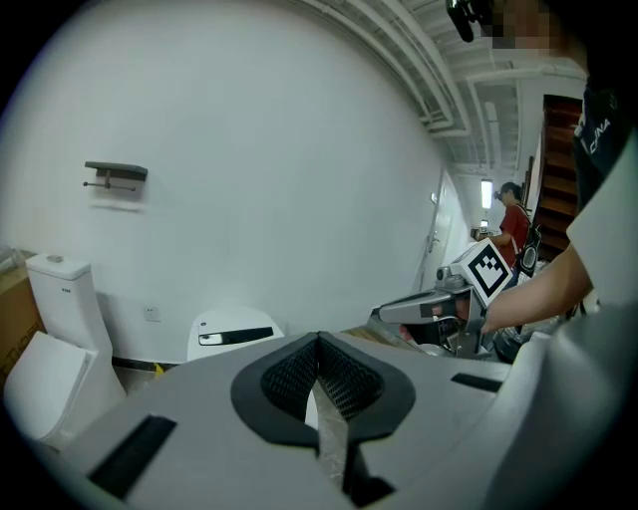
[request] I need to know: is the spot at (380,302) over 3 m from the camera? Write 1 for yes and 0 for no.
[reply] 0
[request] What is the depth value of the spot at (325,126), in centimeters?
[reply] Roughly 69.9 cm.
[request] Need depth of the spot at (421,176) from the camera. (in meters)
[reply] The camera is 1.321 m from the spot at (421,176).
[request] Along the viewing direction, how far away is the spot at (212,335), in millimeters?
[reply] Close to 464 mm.
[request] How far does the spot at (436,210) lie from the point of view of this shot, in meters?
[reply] The camera is 1.670 m from the spot at (436,210).
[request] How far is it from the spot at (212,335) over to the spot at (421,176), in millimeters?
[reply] Somewhere around 2081 mm.
